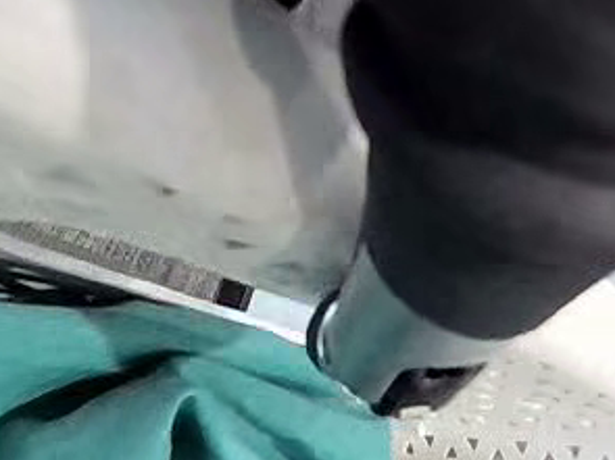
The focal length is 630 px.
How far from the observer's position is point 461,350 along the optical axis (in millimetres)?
85

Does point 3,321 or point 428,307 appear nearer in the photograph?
point 428,307

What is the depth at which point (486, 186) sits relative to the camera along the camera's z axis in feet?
0.193

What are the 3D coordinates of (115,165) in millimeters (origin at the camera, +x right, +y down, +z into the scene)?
(-20, -7, 68)

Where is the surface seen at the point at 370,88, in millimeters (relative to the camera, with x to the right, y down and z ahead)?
(6, -14, 61)

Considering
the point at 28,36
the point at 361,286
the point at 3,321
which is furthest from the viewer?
the point at 3,321

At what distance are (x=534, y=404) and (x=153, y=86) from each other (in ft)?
0.555

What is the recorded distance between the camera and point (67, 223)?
92mm

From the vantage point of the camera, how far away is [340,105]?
3.07 inches

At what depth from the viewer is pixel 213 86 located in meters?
0.069

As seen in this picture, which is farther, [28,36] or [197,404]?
[197,404]

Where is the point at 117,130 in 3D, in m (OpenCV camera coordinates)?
(-0.018, -0.010, 0.065)

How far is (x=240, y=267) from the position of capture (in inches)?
3.57

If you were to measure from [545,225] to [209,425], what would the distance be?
11.6 cm

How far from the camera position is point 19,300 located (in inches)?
5.70

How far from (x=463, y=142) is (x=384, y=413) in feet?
0.198

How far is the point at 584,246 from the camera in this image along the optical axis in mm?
60

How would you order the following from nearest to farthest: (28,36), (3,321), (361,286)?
(28,36) < (361,286) < (3,321)

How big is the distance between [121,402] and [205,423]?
2.0 centimetres

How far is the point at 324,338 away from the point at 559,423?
0.399ft

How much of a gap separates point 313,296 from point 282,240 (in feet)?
0.051

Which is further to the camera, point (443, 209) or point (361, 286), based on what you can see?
point (361, 286)

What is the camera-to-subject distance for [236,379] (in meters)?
0.157
